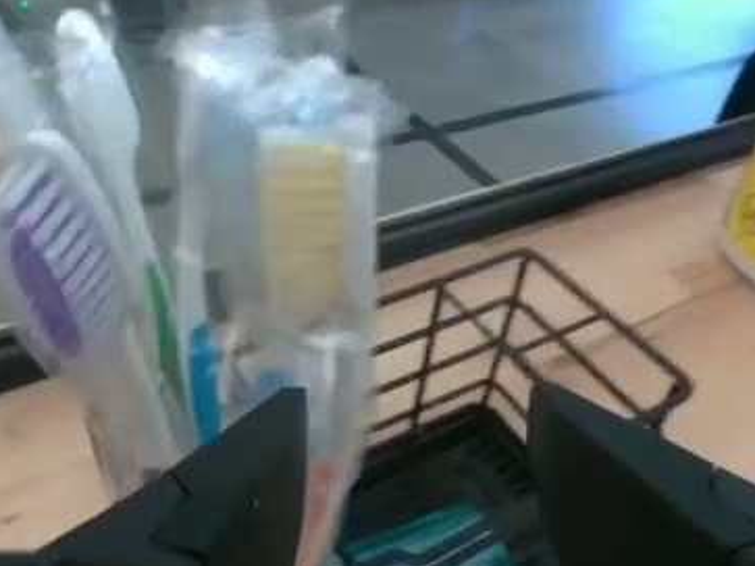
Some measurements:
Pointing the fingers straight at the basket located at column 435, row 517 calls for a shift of 0.6 in to the right and 4.2 in down.
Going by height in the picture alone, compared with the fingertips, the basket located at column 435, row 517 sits lower.
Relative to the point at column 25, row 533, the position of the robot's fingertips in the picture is higher.
